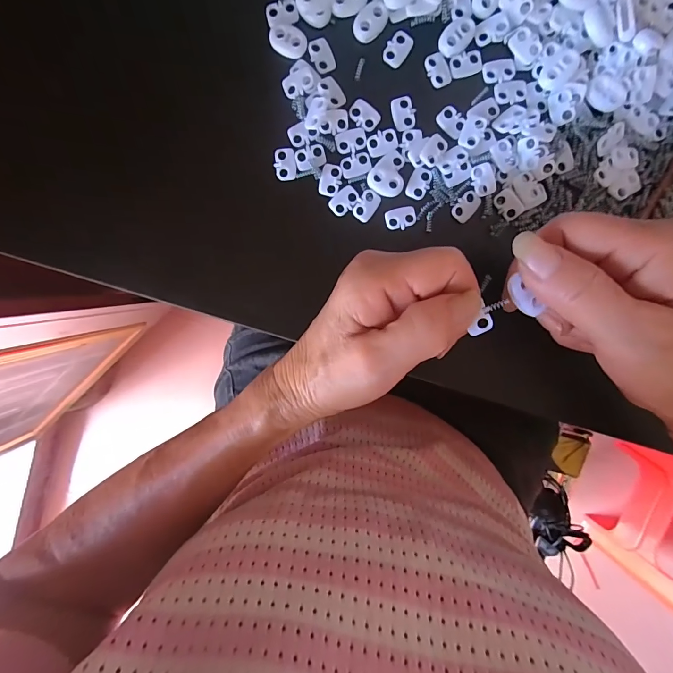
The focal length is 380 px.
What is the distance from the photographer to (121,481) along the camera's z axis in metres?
0.222

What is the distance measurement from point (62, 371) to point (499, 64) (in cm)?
84.2

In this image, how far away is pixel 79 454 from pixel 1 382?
631 millimetres

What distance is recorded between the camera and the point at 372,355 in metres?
0.159

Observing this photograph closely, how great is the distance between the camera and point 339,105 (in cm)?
22.7

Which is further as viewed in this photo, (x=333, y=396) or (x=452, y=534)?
(x=452, y=534)

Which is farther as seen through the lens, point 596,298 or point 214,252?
point 214,252

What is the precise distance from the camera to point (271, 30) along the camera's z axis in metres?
0.219

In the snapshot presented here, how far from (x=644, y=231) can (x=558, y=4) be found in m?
0.160

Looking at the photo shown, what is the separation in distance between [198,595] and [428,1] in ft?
1.078

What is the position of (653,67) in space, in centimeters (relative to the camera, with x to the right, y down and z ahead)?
(17.9, -15.2, 21.2)

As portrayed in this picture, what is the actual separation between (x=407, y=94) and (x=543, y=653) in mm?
292

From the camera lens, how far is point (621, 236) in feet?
0.503

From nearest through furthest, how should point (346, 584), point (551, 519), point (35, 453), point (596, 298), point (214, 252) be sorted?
1. point (596, 298)
2. point (346, 584)
3. point (214, 252)
4. point (551, 519)
5. point (35, 453)

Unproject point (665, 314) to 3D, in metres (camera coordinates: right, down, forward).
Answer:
(0.124, -0.008, 0.142)

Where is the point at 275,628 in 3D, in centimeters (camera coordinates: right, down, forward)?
(-2.4, 11.7, 15.0)

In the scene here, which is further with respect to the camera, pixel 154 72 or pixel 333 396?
pixel 154 72

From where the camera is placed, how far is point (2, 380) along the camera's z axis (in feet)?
1.931

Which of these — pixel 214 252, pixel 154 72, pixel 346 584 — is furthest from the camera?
pixel 214 252

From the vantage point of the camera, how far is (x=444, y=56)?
0.223 m

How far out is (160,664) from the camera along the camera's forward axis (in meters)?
0.141

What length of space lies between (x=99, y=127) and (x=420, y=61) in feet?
0.855

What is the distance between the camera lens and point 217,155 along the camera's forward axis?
1.276 feet
